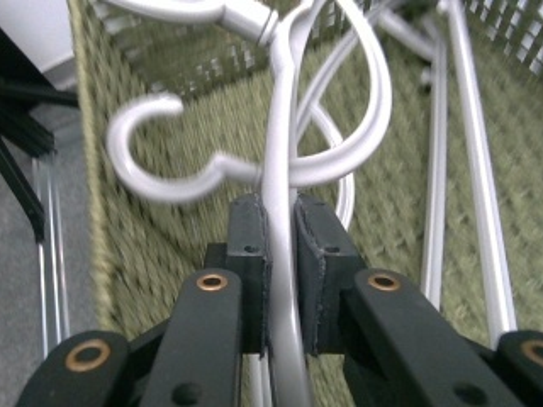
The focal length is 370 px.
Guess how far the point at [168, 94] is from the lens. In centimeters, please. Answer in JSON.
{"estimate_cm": 29.6}
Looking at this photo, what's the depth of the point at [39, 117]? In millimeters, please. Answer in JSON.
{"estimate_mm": 1198}
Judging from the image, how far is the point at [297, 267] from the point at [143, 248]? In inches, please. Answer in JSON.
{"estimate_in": 3.9}
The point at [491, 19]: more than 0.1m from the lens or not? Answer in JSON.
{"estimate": true}
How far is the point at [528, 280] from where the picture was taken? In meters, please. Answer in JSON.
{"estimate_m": 0.208}
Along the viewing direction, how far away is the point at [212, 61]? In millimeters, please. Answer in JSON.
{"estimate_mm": 288}
